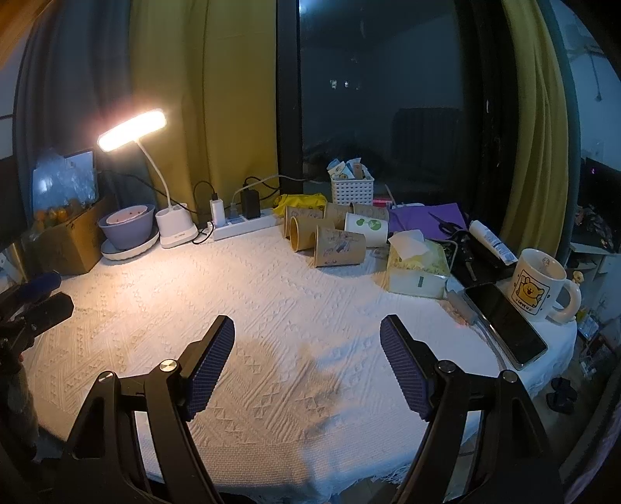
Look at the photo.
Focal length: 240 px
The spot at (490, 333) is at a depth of 244 mm.
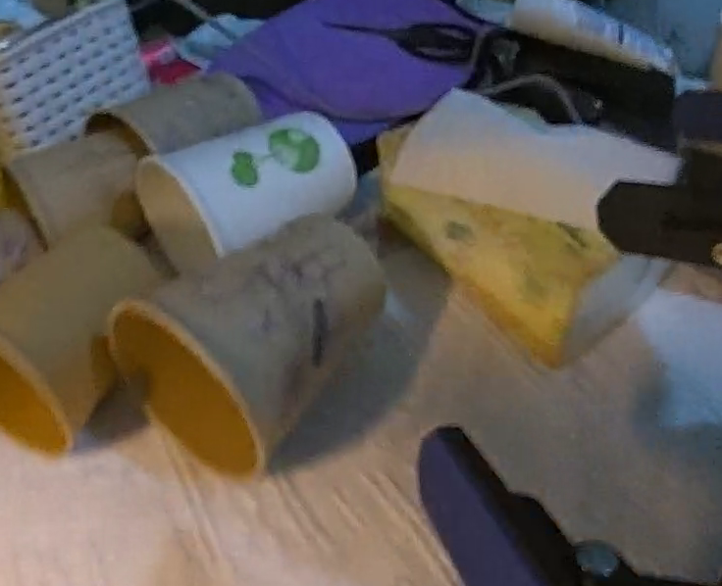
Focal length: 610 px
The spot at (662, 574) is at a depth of 174 mm.
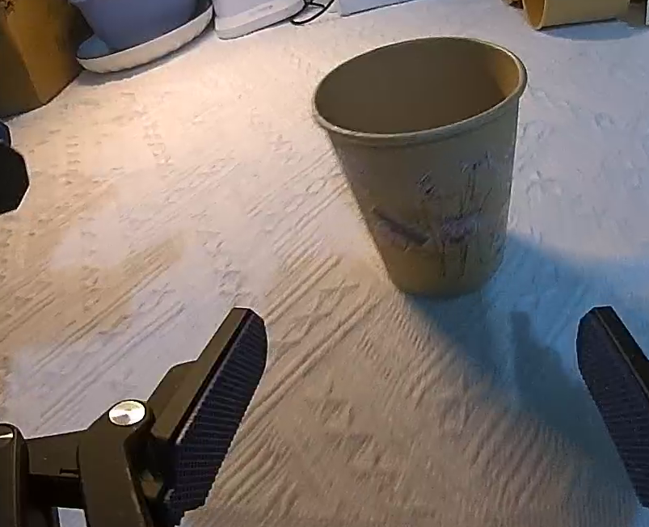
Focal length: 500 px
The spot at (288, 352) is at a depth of 195 mm.
